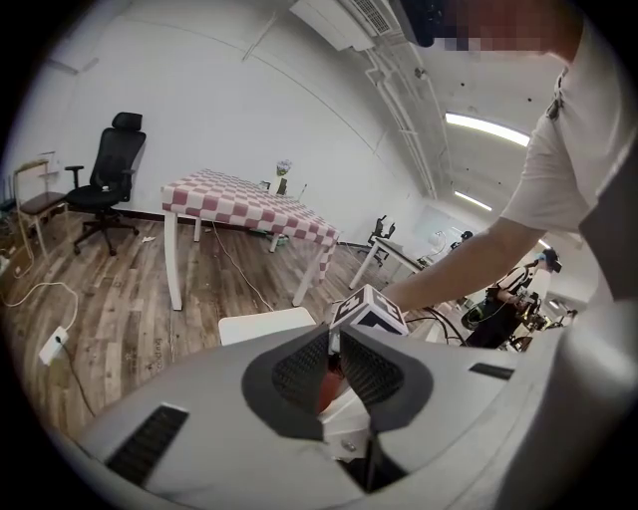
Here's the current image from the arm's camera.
Prompt: I'd like the distance from the camera to the surface at (304, 196). (Unit: centimetres) Just the number.
Response: 221.8

Prompt: Along the viewing direction, how far away is the surface at (304, 374), in centimetres? Just the number.
Response: 7.6

Prompt: Which is farther from the spot the photo was taken from, the surface at (362, 382) or the surface at (219, 282)?
Response: surface at (219, 282)

Prompt: what is distance of the surface at (368, 135) to the camera
(Unit: centimetres) Just the number.
Response: 227.0

Prompt: The surface at (213, 353) vs the surface at (311, 179): is the first one nearer the camera? Yes or no?
Response: Yes

